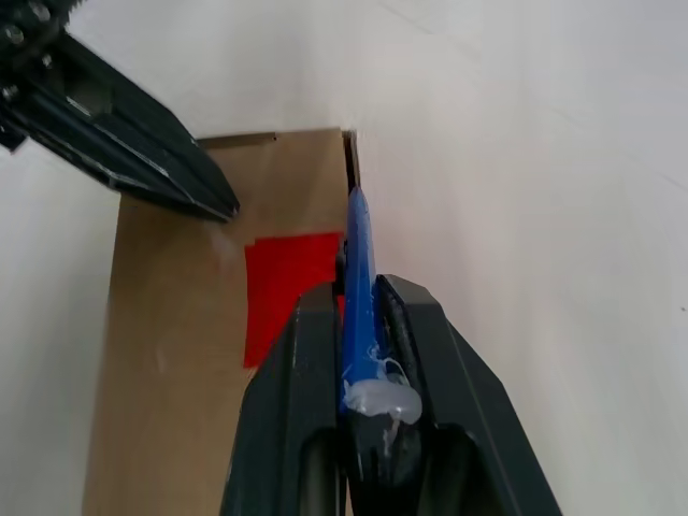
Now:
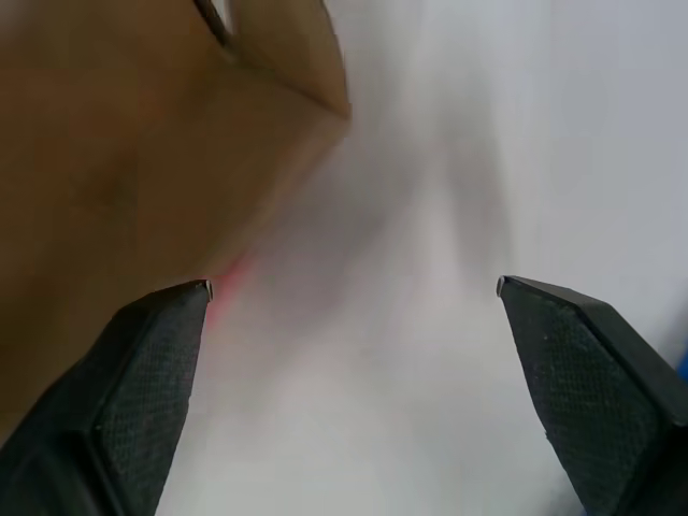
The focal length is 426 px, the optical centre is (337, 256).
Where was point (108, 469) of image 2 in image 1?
on the gripper
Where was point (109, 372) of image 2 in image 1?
on the gripper
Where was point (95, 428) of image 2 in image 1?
on the gripper
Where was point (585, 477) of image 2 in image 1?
on the gripper
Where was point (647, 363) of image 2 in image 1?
on the gripper
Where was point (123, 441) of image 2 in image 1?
on the gripper
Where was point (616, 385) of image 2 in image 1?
on the gripper
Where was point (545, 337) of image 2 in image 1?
on the gripper
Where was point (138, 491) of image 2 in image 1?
on the gripper
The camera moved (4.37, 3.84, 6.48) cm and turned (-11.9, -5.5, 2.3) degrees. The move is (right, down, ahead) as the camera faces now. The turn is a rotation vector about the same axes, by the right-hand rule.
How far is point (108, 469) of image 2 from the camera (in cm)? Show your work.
Same point in image 1: it moves with the camera, so can't triangulate
Depth ≈ 5.7 cm
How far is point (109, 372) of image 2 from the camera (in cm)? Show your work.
Same point in image 1: it moves with the camera, so can't triangulate
Depth ≈ 6.1 cm
